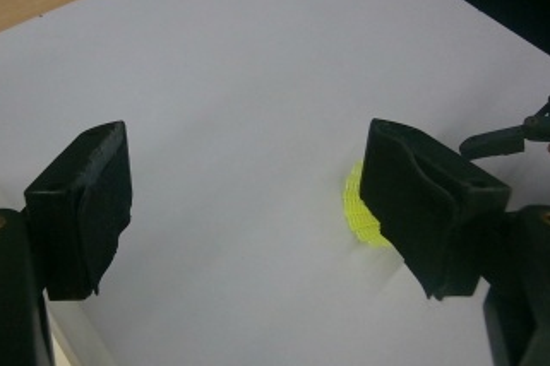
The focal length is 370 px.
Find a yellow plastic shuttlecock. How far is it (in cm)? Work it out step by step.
Pixel: (364, 223)
Edges: (349, 176), (373, 244)
Size in the image = √((373 - 349)² + (244 - 176)²) = 72 px
True size ≈ 5.3 cm
Depth = focal length × true size / size in the image = 370 × 5.3 / 72 = 27.2 cm
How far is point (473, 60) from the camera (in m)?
0.40
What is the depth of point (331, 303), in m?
0.25
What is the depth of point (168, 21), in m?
0.36
